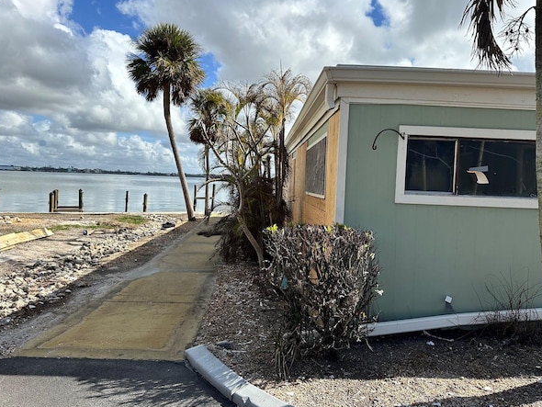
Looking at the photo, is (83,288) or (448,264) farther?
(83,288)

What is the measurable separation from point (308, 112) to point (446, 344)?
4.11m

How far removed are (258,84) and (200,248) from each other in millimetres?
4923

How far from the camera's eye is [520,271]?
4.41m

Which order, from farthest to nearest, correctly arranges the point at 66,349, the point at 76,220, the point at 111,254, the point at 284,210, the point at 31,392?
1. the point at 76,220
2. the point at 111,254
3. the point at 284,210
4. the point at 66,349
5. the point at 31,392

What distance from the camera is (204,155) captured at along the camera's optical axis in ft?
23.8

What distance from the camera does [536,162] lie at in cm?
319

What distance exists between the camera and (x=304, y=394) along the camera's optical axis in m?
2.89

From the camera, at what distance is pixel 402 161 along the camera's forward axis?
14.0ft

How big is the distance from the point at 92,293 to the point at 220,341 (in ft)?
9.35

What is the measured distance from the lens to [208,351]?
11.8 feet

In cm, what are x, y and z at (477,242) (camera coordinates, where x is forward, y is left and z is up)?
(438, -243, -45)

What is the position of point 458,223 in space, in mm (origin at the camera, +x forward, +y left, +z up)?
(4357, -2208, -235)

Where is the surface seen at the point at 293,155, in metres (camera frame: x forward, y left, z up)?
(11.32, -0.69, 1.47)

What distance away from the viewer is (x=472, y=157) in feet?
14.3

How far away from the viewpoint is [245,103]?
21.6 feet

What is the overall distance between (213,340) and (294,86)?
4669mm

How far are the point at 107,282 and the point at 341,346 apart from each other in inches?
180

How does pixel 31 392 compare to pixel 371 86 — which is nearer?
pixel 31 392

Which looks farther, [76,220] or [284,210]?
[76,220]

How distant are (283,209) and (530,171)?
4117 mm

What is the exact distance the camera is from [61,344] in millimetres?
3845

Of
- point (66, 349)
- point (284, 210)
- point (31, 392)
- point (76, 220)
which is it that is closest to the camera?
point (31, 392)
